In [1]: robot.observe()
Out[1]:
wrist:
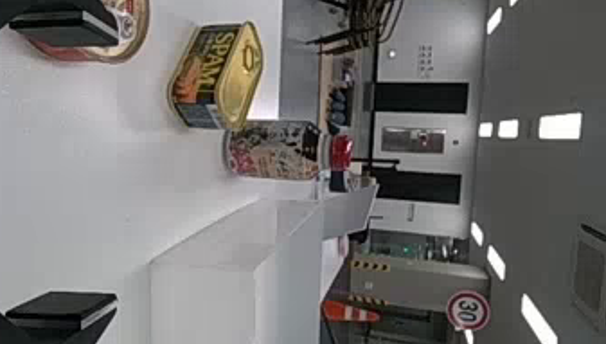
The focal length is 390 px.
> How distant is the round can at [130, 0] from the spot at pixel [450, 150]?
8.13 meters
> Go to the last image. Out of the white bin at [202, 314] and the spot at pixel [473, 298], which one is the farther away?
The spot at pixel [473, 298]
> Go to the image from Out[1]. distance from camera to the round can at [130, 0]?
0.23 meters
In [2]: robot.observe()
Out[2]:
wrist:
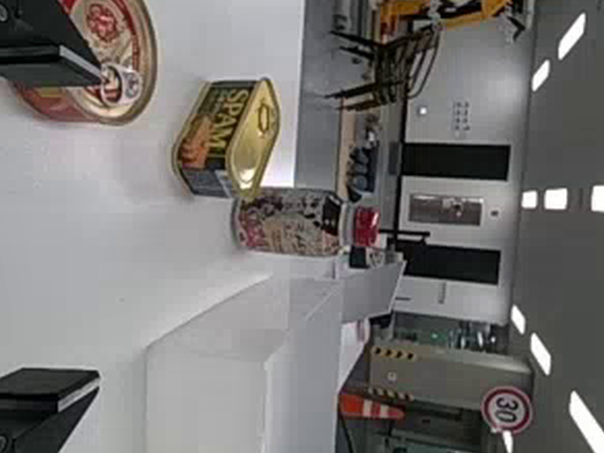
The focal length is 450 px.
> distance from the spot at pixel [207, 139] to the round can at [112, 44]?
0.11 meters
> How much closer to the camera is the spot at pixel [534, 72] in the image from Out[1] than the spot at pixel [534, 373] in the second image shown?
1.24 meters
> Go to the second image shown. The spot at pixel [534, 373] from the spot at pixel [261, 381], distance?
7.26 meters
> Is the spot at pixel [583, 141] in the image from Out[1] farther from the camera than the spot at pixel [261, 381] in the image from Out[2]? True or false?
True
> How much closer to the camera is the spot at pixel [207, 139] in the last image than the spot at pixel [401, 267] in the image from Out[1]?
6.94 meters
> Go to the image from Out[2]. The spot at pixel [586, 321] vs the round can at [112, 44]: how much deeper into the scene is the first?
4.43 meters
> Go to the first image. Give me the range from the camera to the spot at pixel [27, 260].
0.20 meters
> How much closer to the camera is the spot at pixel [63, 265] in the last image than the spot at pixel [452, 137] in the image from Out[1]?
7.48 meters
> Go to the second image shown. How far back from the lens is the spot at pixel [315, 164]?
3.65 meters
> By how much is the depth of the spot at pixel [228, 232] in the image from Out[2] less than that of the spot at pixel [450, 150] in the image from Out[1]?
7.34 meters
